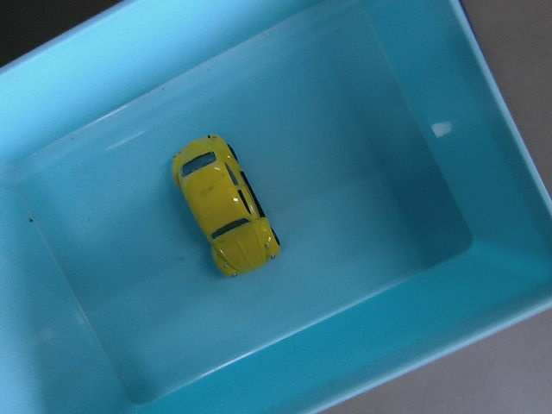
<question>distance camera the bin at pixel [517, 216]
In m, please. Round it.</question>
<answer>0.23 m</answer>
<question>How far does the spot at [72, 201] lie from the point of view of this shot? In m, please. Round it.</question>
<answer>0.32 m</answer>
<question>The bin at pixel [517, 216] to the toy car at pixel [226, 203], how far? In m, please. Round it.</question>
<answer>0.18 m</answer>
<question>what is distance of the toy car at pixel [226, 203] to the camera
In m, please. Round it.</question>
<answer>0.27 m</answer>
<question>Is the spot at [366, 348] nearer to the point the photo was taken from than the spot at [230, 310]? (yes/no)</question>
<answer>yes</answer>
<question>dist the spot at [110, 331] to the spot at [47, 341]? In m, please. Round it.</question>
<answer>0.05 m</answer>
